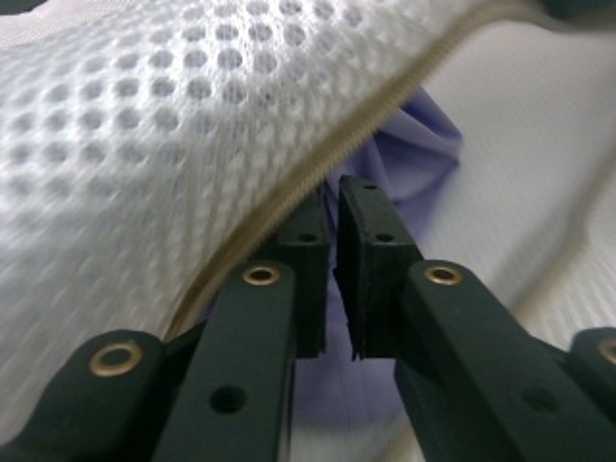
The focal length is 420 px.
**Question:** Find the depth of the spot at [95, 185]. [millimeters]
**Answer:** Estimated at 76 millimeters.

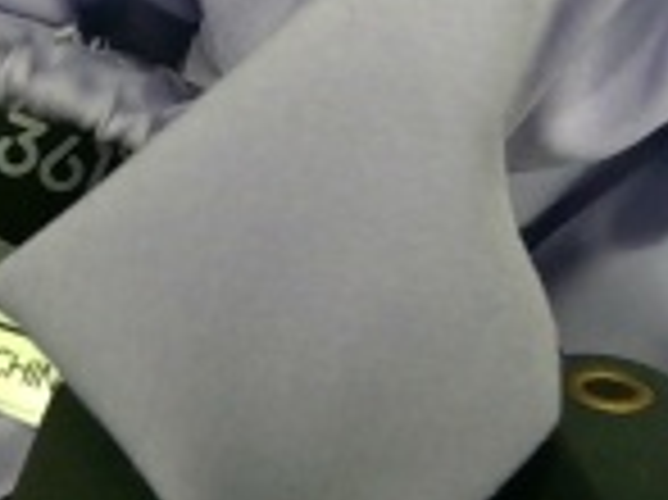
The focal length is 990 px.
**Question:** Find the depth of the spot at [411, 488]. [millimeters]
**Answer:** Estimated at 70 millimeters.

